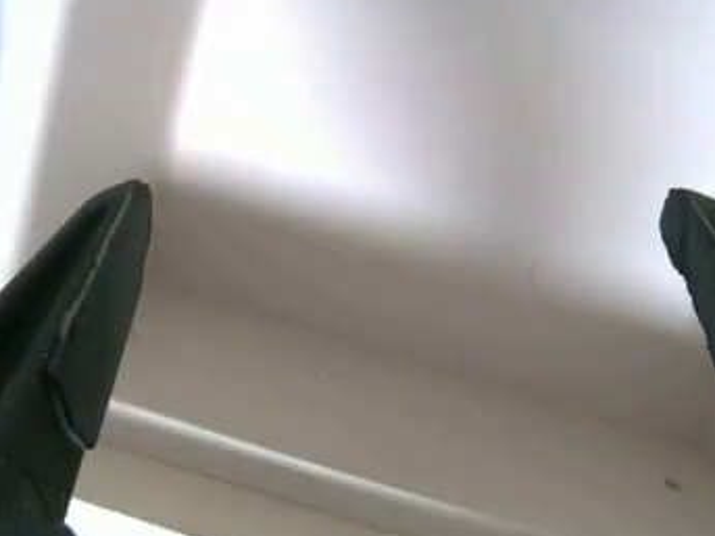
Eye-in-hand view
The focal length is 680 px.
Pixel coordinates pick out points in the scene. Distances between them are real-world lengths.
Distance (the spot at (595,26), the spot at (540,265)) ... 12.9 cm
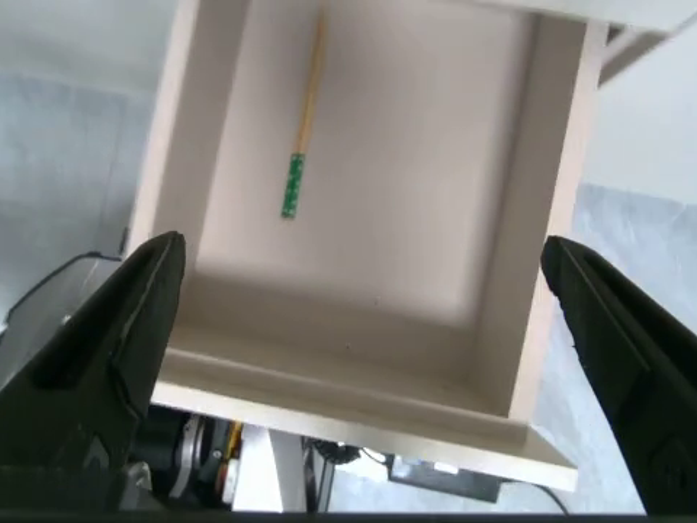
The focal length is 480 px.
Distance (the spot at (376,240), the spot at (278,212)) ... 11.2 cm
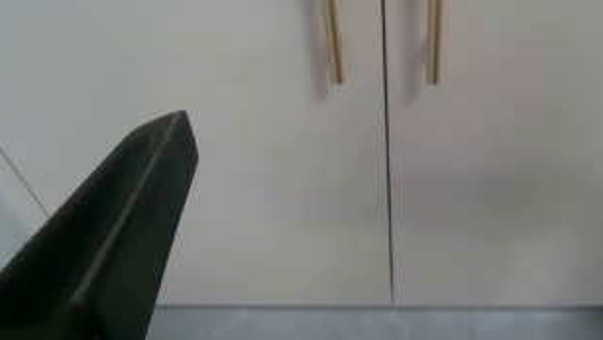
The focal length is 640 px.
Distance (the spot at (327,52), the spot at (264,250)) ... 32.9 cm
